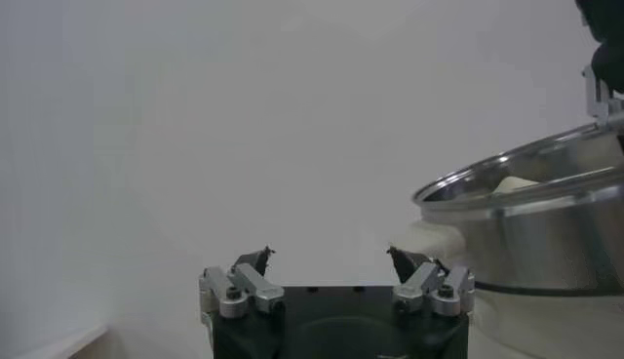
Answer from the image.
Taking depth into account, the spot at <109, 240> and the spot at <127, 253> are 4 cm apart.
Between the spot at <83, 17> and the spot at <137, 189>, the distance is 35 cm.
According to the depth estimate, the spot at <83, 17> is 62 cm from the camera.
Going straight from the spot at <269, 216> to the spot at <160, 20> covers 44 cm.
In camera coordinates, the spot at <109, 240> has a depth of 64 cm.
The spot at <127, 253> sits 64 cm from the camera.
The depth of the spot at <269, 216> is 64 cm.
